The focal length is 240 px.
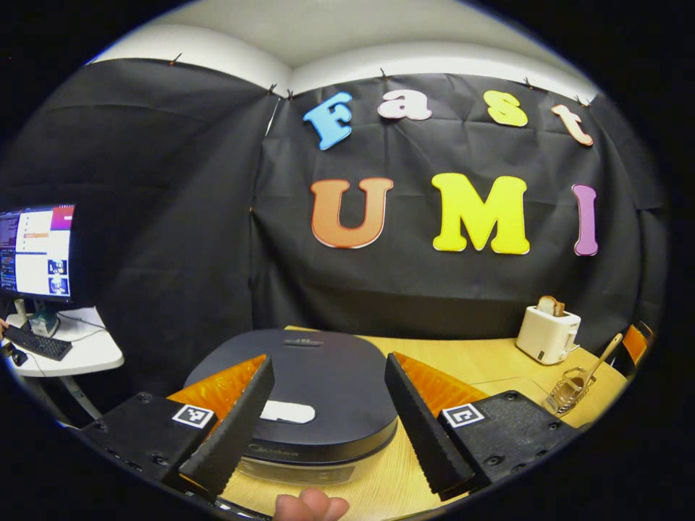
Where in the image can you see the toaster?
(546, 332)

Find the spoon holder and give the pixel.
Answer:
(569, 389)

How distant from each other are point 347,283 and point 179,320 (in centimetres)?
66.0

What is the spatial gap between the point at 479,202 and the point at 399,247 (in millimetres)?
310

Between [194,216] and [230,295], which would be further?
[230,295]

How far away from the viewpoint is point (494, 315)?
611mm

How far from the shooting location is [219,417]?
0.062 m

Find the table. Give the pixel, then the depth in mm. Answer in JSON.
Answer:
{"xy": [452, 357], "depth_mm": 532}

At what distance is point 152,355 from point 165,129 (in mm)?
949

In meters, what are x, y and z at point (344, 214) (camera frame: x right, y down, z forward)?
(-0.008, -0.184, 0.796)

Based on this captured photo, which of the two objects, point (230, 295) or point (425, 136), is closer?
point (425, 136)

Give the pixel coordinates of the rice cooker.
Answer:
[300, 406]

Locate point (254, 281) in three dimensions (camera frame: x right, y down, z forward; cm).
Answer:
(-40.2, 10.5, 93.2)

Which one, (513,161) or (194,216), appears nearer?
(513,161)

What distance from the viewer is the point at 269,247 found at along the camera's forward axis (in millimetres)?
888

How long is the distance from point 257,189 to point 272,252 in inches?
13.14

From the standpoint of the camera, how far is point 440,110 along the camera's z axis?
25.12 inches

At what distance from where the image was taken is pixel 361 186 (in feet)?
2.579

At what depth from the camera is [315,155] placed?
34.14 inches

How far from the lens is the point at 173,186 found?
0.603m

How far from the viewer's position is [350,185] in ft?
2.635
